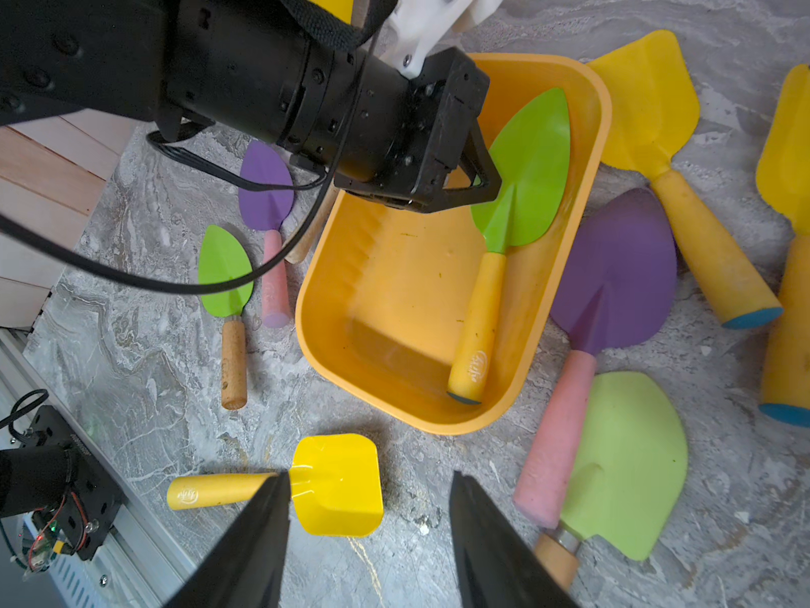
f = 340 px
Which way should I push the pink handle located at x=545, y=476 to get it closer to the yellow handle located at x=741, y=298: right or left, from the camera's view? Format: JSON
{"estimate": "right"}
If the camera were centred on the yellow handle located at x=741, y=298 and should pan to centre the pink handle located at x=545, y=476, which pan direction would be an error, left or right? Format: JSON
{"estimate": "right"}
Suppose a robot drags the shovel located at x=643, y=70 a little to the left. Relative to the image, is that away from the centre or toward the centre? Format: JSON
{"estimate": "toward the centre"}
If you stood where the camera is, facing the same way, which way, left or right, would you turn your head to look straight at the shovel? Format: JSON
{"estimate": "right"}
